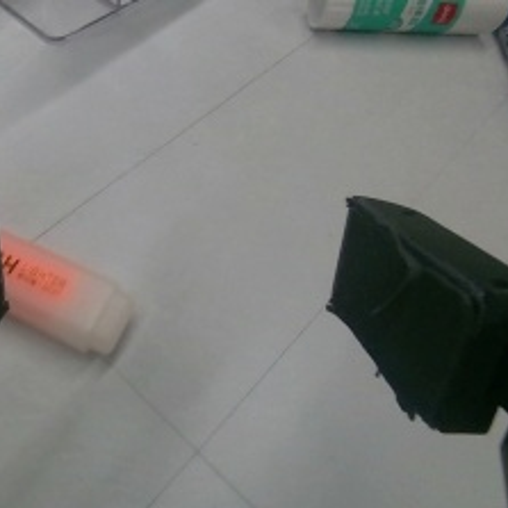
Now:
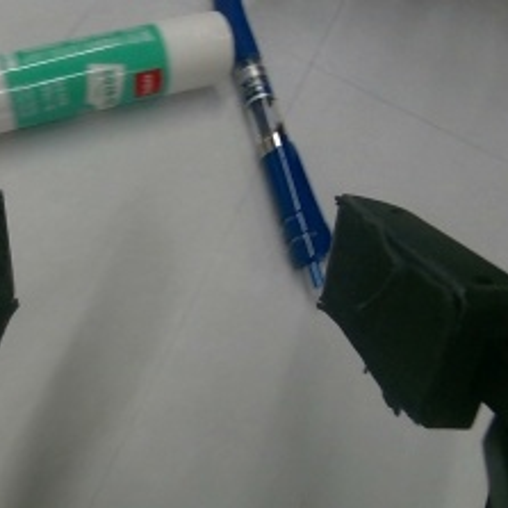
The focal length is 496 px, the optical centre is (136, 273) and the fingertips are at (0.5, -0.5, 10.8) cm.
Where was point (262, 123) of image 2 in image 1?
out of view
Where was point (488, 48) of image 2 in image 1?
out of view
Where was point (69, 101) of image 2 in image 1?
[390, 11]
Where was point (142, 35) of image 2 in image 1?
out of view
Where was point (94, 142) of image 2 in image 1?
[390, 50]
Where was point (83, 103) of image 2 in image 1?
[397, 16]
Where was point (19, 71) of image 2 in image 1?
out of view
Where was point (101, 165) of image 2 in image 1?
[394, 63]
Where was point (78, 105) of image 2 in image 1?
[393, 17]
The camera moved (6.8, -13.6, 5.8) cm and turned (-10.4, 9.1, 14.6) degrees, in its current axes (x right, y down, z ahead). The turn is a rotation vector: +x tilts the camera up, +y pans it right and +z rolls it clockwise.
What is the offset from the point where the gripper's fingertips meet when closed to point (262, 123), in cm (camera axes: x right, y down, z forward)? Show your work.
Same point in image 1: out of view, so can't triangulate
Estimated depth ≈ 18.5 cm
Right of the camera = (x − centre x) × depth / focal length = (262 − 136) × 18.5 / 496 = 4.7 cm
Down from the camera = (y − centre y) × depth / focal length = (123 − 273) × 18.5 / 496 = -5.6 cm
Offset = (right, down, depth) − fingertips = (4.7, -5.6, 18.5) − (0.5, -0.5, 10.8) = (4.2, -5.1, 7.7) cm
Would the fingertips close on that exact spot? no
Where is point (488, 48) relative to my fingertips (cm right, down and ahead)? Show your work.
Same point in image 1: out of view, so can't triangulate
Estimated depth ≈ 22.4 cm
Right of the camera ≈ 16.1 cm
Down from the camera ≈ -10.3 cm
Offset = (right, down, depth) − fingertips = (16.1, -10.3, 22.4) − (0.5, -0.5, 10.8) = (15.6, -9.8, 11.6) cm
Would the fingertips close on that exact spot? no
